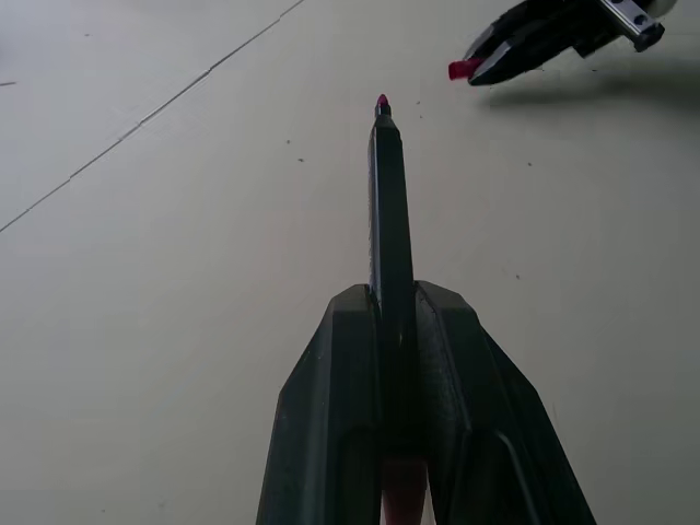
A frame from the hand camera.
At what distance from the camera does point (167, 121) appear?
Depth: 257 millimeters.

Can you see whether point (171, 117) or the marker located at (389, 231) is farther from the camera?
The more distant is point (171, 117).

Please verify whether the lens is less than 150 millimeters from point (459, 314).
yes

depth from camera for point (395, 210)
Maybe 97 millimeters.

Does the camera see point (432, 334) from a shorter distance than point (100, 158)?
yes

